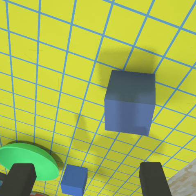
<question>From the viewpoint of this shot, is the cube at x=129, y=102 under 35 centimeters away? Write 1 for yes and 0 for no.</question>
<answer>1</answer>
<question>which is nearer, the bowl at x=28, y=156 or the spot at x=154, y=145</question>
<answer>the spot at x=154, y=145</answer>
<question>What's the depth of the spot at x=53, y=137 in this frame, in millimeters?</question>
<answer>304 millimeters</answer>
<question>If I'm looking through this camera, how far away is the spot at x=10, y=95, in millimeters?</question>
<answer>255 millimeters</answer>
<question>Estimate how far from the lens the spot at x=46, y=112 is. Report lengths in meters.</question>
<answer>0.265 meters</answer>
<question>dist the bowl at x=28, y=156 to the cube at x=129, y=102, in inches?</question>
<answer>10.3 inches</answer>
